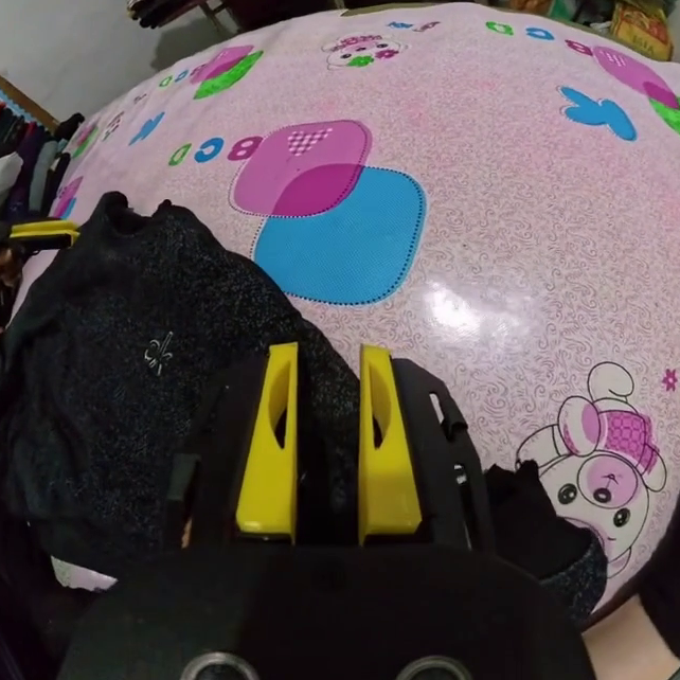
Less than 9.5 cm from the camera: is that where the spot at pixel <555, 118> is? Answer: no
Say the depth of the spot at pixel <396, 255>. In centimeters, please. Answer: 21
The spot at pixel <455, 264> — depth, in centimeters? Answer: 20
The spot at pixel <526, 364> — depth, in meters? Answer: 0.17
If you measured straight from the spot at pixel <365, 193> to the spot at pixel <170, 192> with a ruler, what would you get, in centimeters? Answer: 27
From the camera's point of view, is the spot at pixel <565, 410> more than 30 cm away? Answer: no
